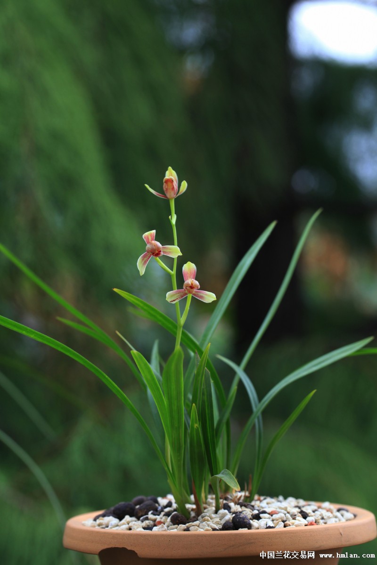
Not the pixel distance, the real one: how far is the long narrow leaf located at (280, 291) from the flower stem located at (175, 263), in inches? Roughly is fine.
8 inches
Could a parallel gripper set to 3 inches close around the orchid flower located at (190, 287)? Write 1 for yes and 0 for no.
1
I'd like to know which is nearer the camera: the long narrow leaf located at (280, 291) or the orchid flower located at (190, 287).
the orchid flower
